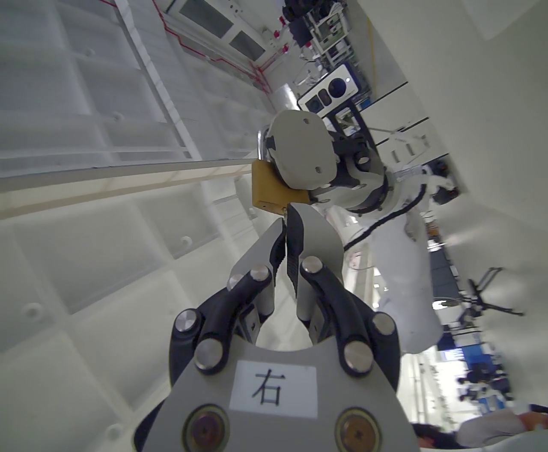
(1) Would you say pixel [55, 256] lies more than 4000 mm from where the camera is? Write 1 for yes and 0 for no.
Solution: 0
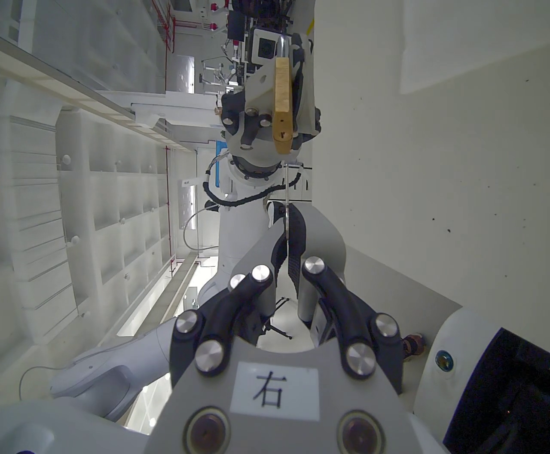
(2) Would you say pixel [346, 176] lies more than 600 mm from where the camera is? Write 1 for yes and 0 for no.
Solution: 0
